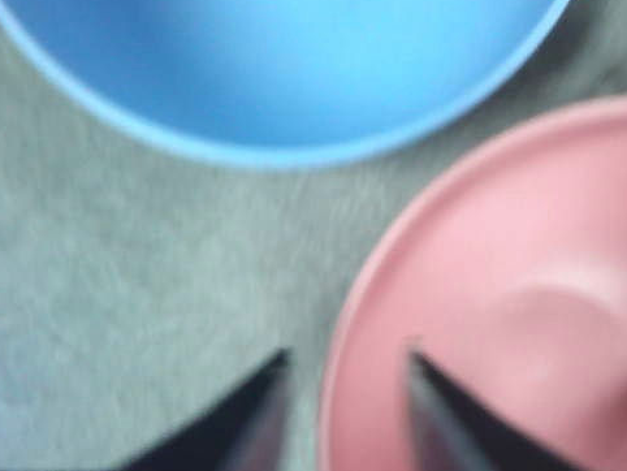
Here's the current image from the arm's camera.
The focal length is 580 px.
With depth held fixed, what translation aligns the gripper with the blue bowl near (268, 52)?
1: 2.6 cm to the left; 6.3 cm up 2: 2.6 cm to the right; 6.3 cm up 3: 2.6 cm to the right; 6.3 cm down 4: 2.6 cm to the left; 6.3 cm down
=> 1
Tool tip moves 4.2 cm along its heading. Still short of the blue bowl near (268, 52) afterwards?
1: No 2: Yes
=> 2
